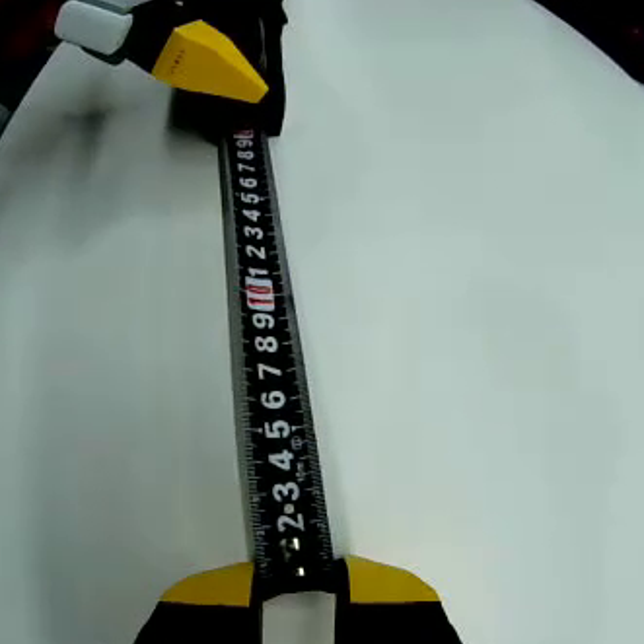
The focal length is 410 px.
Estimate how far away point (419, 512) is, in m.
0.127
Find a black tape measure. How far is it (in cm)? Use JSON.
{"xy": [292, 557], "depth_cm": 10.5}
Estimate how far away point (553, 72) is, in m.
0.205
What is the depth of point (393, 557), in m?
0.122
